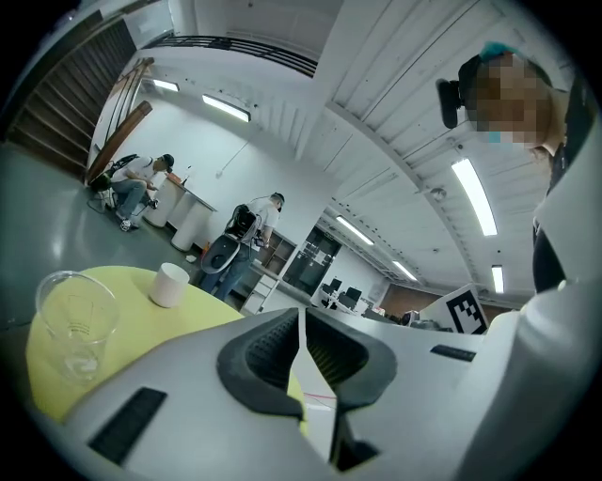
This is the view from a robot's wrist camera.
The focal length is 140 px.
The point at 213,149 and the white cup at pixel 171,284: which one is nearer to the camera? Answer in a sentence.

Between the point at 213,149 and the white cup at pixel 171,284, the one closer to the camera is the white cup at pixel 171,284.

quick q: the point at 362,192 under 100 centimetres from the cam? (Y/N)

N.

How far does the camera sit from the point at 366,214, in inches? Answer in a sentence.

The distance from the camera to the point at 366,214 is 118.8 inches.

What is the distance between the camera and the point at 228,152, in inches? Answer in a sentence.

The point at 228,152 appears at a camera distance of 81.3 inches.

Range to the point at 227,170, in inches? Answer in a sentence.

The distance from the camera to the point at 227,170 is 81.1 inches.

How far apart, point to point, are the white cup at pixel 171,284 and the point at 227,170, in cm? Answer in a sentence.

The distance of the white cup at pixel 171,284 from the point at 227,170 is about 237.4 centimetres.

